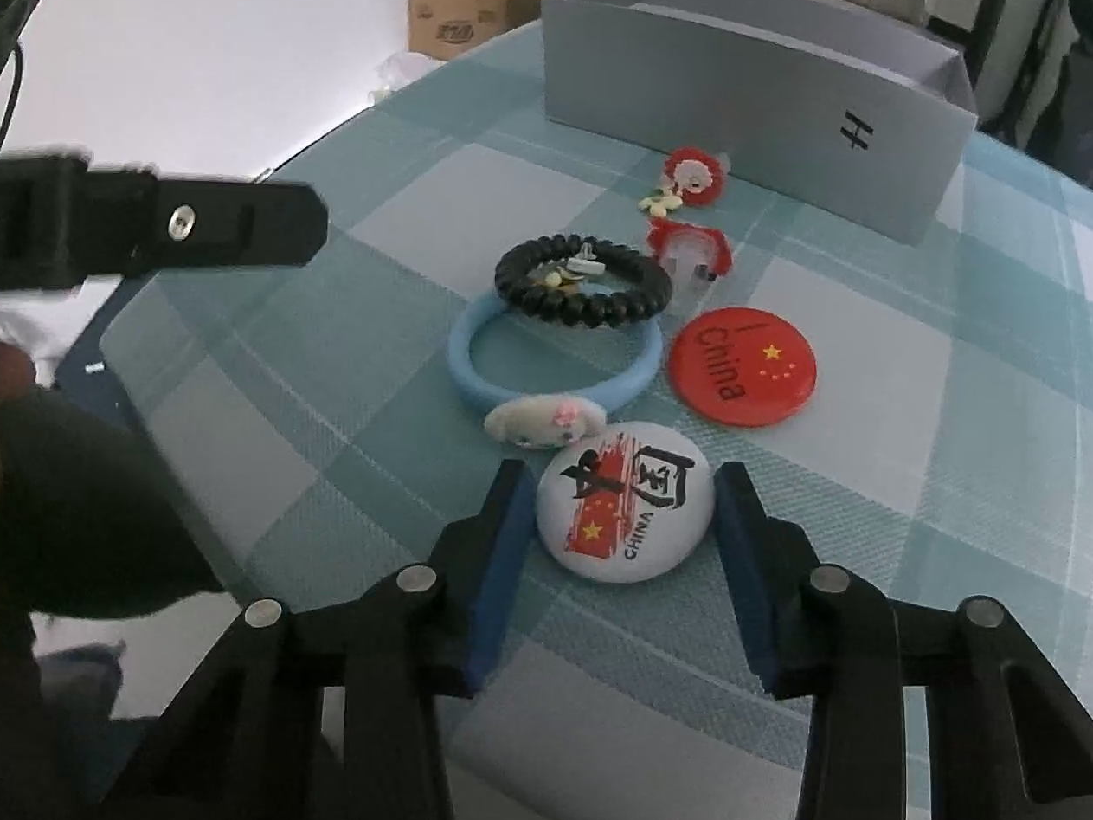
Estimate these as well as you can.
Question: Is the round red badge seen at (738, 364) too wide to grasp if the fingers open to 2 cm? (yes/no)
Answer: yes

Question: In relation to the round white badge seen at (627, 497), is the grey box seen at (829, 103) right or left in the image?
Answer: right

Question: The round white badge seen at (627, 497) is the target. Does the grey box seen at (829, 103) need to go farther from the camera or closer to it to reach it? Answer with one word.
Answer: closer

Question: Relative to the photo, should the grey box seen at (829, 103) be pushed down or up so it arrives at the round red badge seen at (738, 364)?
Answer: down

Question: Assuming the camera doesn't move, which way should the round red badge seen at (738, 364) be pushed sideways so it sits in the horizontal centre of the image?
Answer: left

